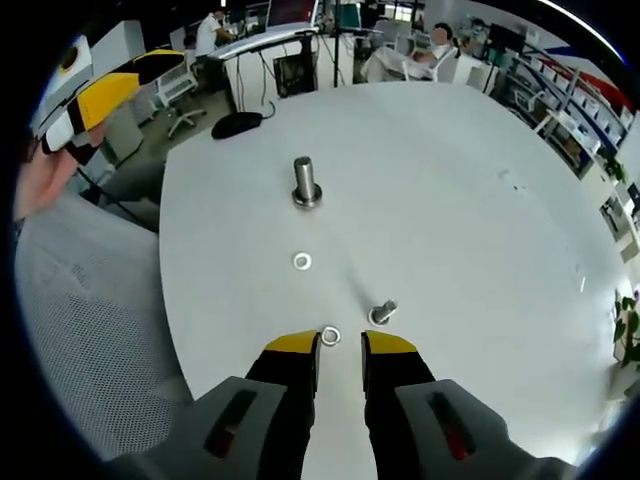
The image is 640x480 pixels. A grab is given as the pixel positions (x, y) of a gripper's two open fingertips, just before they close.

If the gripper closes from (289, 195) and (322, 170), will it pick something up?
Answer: Yes

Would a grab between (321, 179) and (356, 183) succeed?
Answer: No

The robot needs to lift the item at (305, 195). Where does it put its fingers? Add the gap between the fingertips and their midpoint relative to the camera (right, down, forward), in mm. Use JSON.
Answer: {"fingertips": [[278, 188], [332, 176]], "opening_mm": 63, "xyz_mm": [-32, -63, 232]}

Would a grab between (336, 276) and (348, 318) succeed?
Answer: No

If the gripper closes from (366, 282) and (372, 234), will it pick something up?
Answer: No

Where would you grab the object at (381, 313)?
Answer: [[371, 300], [394, 324]]

